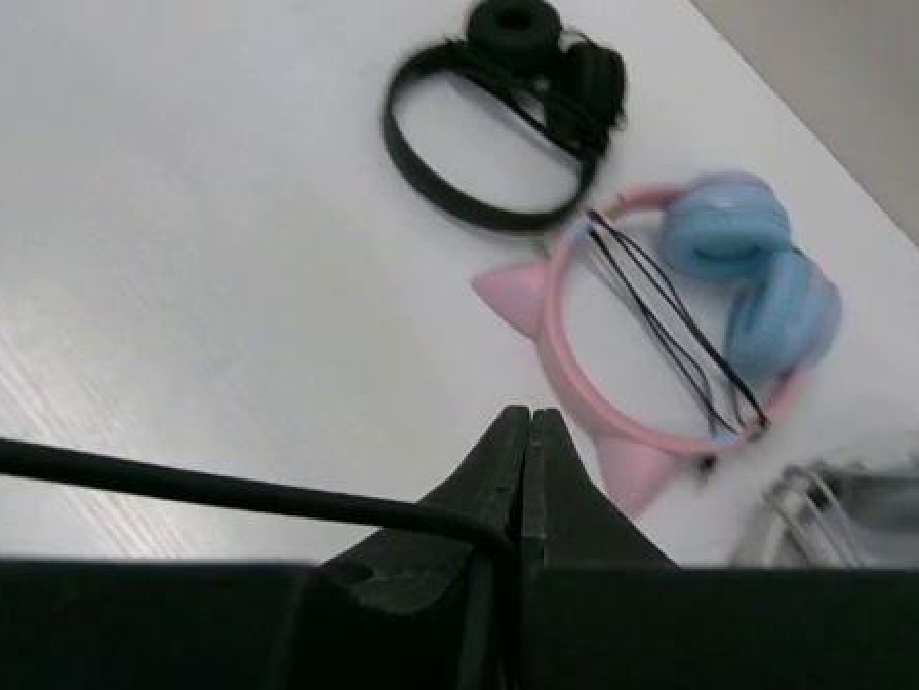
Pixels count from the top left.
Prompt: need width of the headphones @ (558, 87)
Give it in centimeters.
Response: 14.4

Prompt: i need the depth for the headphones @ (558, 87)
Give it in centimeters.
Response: 54.8

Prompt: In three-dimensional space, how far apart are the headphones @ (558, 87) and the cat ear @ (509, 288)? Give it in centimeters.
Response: 15.4

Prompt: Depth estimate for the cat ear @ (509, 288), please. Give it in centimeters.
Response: 48.8

